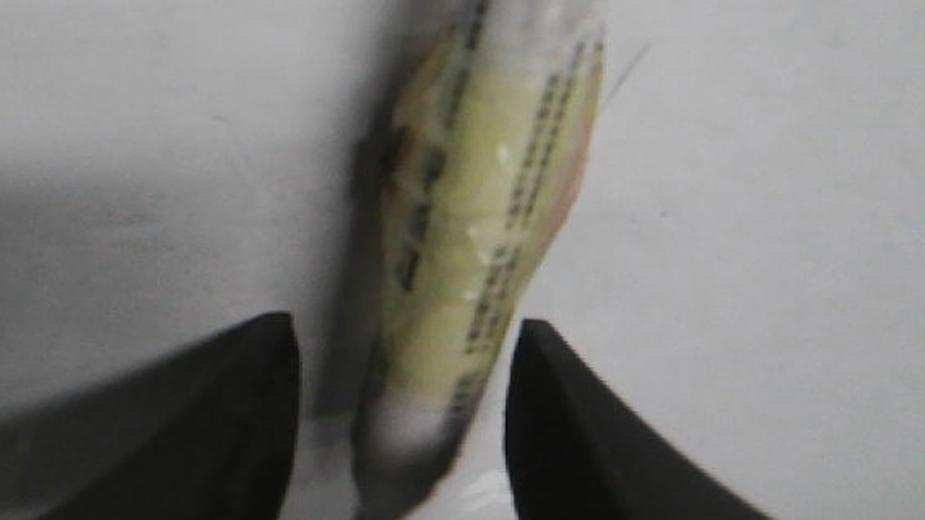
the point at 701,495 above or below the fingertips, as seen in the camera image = below
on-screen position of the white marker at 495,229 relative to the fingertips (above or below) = above
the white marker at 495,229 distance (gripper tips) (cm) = 3.8
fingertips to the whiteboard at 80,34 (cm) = 6.4
